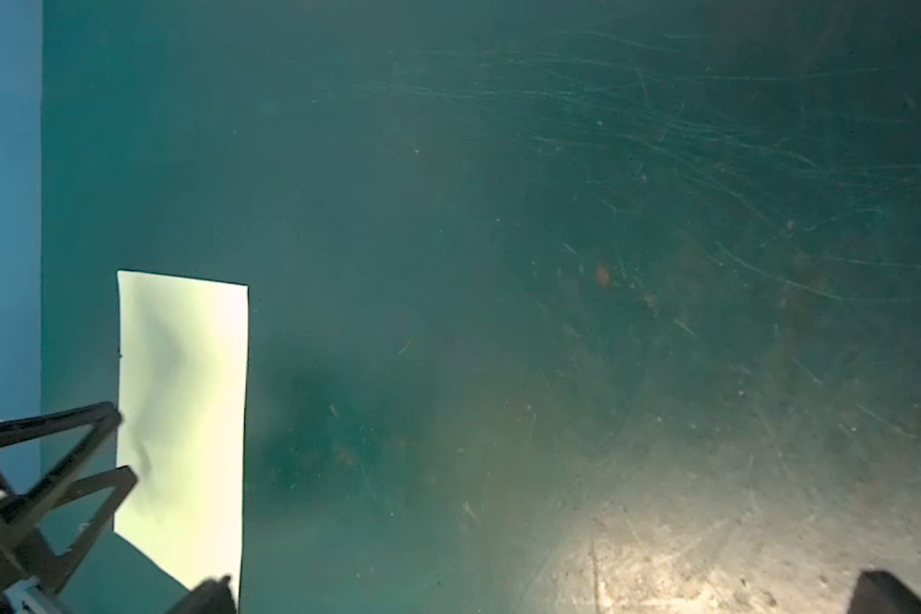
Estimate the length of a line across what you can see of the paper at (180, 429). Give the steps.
Actual size ≈ 19.8 cm
Opposite edges: (178, 581), (183, 278)
Size in pixels = √((183 − 178)² + (581 − 278)²) = 303 px
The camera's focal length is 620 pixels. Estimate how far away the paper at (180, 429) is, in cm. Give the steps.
Distance from the camera = focal length × actual size / size in pixels = 620 × 19.8 / 303 = 40.5 cm
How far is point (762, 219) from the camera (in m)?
0.188
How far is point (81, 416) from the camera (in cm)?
36.3
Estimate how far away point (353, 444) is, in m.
0.311
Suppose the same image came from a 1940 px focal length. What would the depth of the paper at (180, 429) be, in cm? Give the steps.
Distance from the camera = focal length × actual size / size in pixels = 1940 × 19.8 / 303 = 126.8 cm
